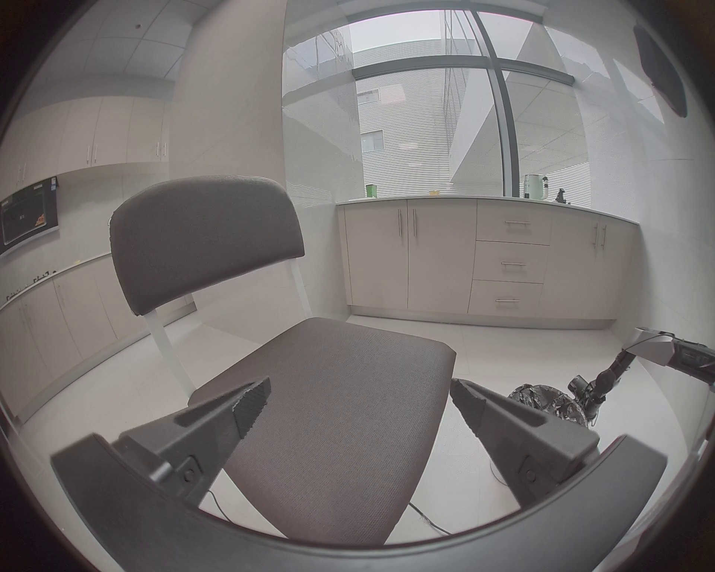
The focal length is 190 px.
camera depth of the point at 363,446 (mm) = 182
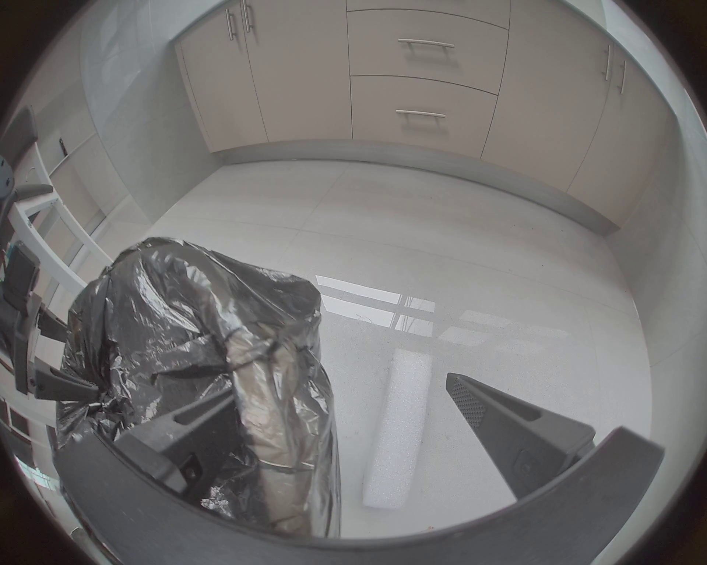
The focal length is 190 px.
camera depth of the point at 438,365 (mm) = 275
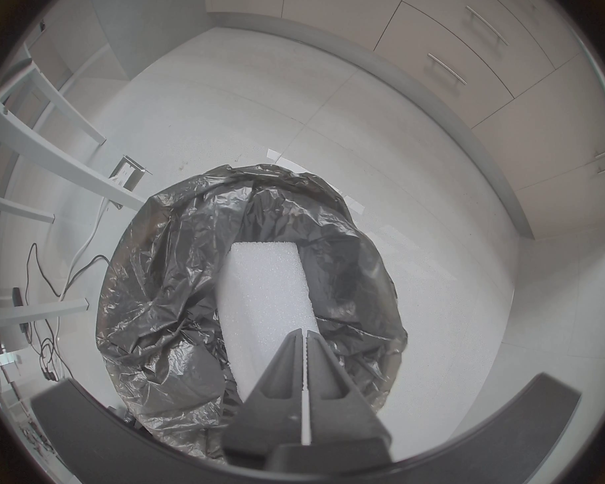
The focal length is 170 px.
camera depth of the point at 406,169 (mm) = 435
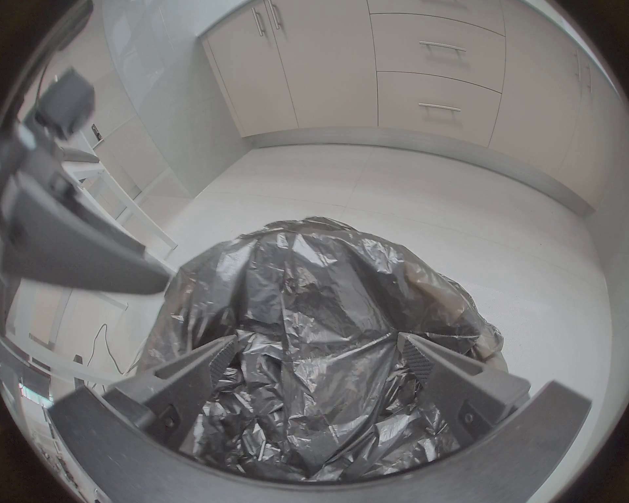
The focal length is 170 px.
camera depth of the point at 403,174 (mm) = 534
